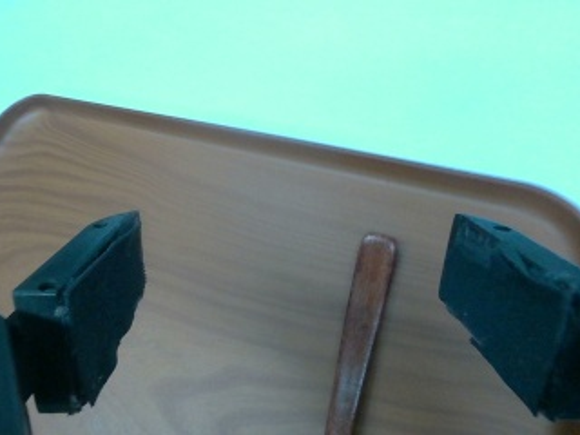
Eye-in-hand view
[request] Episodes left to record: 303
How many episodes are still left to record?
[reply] 303 episodes
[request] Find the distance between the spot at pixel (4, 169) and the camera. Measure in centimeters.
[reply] Close to 27.2 centimeters.
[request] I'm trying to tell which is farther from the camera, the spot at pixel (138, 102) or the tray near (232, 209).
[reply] The spot at pixel (138, 102) is deeper.
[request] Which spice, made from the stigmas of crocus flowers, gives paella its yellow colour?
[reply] Saffron
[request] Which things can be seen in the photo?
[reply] A brown tray, a wooden handle, two dark gripper jaws and a pale green surface.
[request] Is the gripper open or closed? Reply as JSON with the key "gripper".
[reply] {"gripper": "open"}
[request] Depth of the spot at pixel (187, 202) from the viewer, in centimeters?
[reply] 22.4 centimeters from the camera.
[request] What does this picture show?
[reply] A robot gripper's two dark jaws are spread over a brown wood-grain tray holding a slim wooden utensil handle, with a pale green surface beyond.
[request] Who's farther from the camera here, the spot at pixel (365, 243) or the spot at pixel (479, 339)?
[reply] My answer is the spot at pixel (365, 243).
